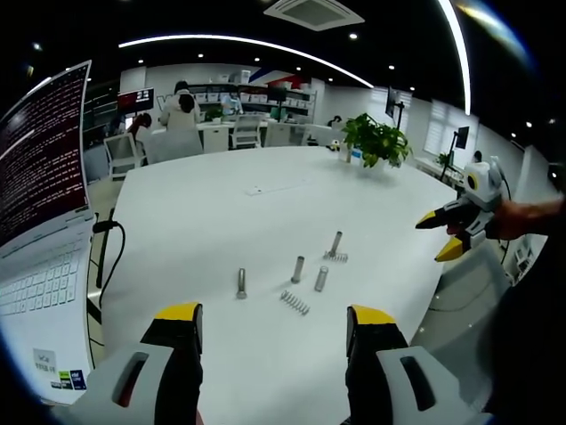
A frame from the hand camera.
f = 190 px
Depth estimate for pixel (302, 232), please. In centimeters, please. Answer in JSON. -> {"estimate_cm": 45.0}
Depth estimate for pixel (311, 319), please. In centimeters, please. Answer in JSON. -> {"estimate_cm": 25.6}
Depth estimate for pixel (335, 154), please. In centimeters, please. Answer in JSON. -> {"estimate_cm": 134.1}
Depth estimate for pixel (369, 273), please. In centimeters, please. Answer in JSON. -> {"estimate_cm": 34.8}
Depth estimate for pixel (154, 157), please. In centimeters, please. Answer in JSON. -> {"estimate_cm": 91.4}
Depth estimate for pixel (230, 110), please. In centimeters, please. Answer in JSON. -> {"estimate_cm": 379.7}
